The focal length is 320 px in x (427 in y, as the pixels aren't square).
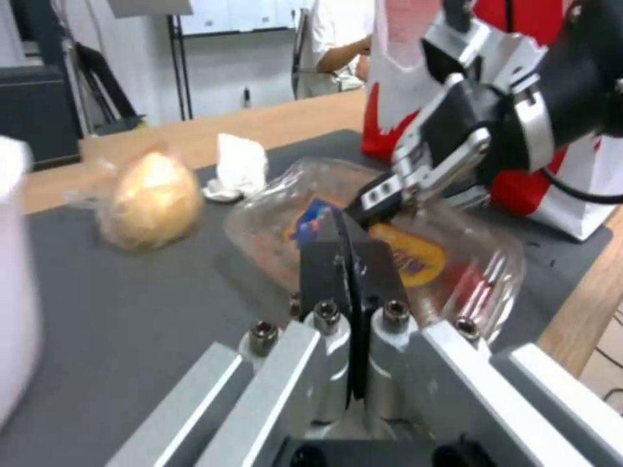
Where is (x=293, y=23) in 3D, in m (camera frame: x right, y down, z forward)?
(-0.172, -1.538, 3.043)

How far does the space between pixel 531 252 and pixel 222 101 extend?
9.882ft

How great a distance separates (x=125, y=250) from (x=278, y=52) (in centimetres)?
319.4

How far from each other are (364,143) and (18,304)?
42.0 cm

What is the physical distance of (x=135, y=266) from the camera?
266 mm

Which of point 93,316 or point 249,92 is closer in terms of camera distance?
point 93,316

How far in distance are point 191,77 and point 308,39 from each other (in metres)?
1.199

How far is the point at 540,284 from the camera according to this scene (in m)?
0.253

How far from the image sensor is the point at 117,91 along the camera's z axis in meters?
1.855

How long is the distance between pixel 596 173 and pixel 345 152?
0.978 feet

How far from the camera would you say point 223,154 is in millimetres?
345

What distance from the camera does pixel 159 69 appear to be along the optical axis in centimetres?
252.4

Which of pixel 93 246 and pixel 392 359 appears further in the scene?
pixel 93 246

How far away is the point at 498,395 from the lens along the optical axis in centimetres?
6.4

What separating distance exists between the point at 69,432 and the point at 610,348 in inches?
66.79

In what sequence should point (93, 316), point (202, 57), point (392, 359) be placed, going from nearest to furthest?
1. point (392, 359)
2. point (93, 316)
3. point (202, 57)

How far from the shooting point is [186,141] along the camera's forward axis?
53.5cm

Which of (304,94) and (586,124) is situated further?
(304,94)

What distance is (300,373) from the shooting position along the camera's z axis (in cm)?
7.4

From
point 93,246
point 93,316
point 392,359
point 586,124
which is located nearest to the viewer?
point 392,359

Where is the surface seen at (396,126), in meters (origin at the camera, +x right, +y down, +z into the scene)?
(0.110, -0.106, 0.406)

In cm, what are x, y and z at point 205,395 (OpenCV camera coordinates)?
(-2.4, 2.7, 7.1)

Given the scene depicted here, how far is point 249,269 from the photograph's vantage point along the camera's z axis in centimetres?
26.8
